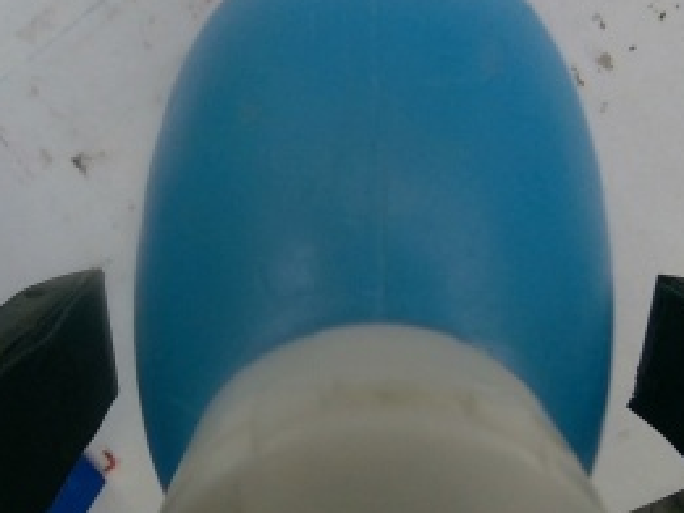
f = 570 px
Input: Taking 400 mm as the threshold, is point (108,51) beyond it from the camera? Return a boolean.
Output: false
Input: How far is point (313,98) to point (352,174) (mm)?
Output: 14 mm
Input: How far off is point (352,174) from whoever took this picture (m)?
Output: 0.078 m
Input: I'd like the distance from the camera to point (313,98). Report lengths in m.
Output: 0.082 m
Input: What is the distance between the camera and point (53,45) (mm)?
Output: 201 mm
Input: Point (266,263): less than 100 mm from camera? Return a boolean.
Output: true
